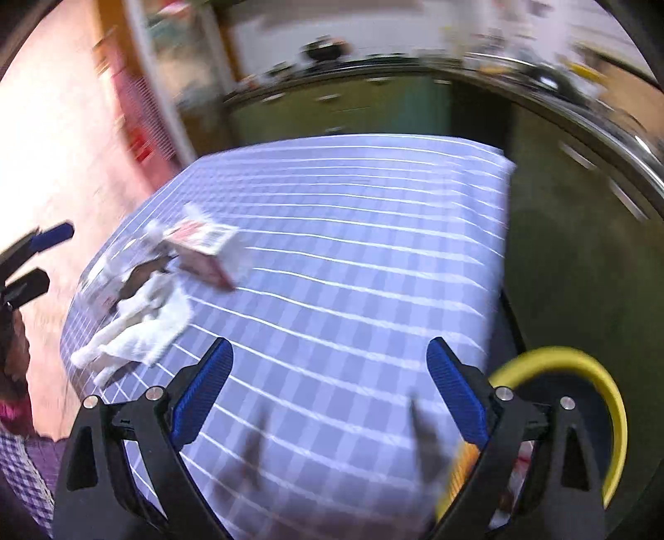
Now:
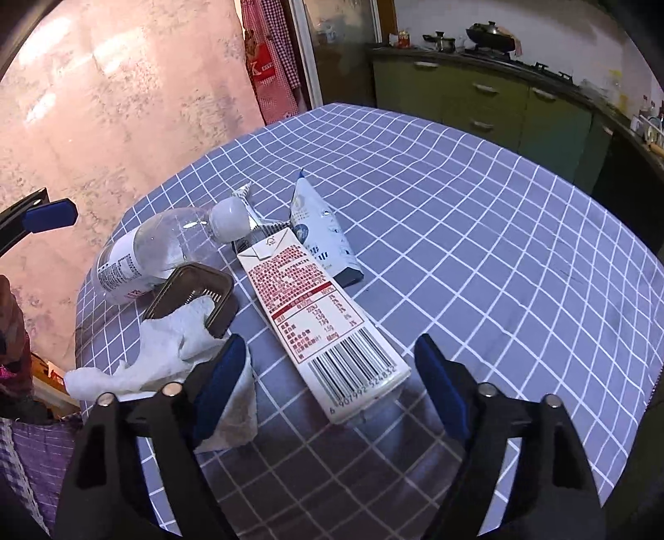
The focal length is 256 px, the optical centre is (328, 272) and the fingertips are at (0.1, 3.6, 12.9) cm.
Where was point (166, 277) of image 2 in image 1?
[126, 280]
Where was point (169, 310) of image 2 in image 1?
[135, 291]
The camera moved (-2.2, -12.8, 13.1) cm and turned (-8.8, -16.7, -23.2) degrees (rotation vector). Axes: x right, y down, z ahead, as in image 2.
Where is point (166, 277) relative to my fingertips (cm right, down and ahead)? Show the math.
In image 1: (126, 280)
Lens distortion: too large to triangulate
Estimated depth ≈ 18.4 cm
Right of the camera ≈ -13.7 cm
Down from the camera ≈ 0.5 cm
From the fingertips = (right, down, depth) - fingertips = (-13.7, 0.5, 18.4) - (0.1, 3.6, 12.9) = (-13.8, -3.1, 5.5) cm
Is that point where the fingertips would close? no
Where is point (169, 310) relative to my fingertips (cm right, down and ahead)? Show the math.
In image 1: (135, 291)
Lens distortion: too large to triangulate
Estimated depth ≈ 17.9 cm
Right of the camera ≈ -13.1 cm
Down from the camera ≈ 3.1 cm
From the fingertips = (right, down, depth) - fingertips = (-13.1, 3.1, 17.9) - (0.1, 3.6, 12.9) = (-13.2, -0.5, 5.0) cm
Is that point where the fingertips would close? no
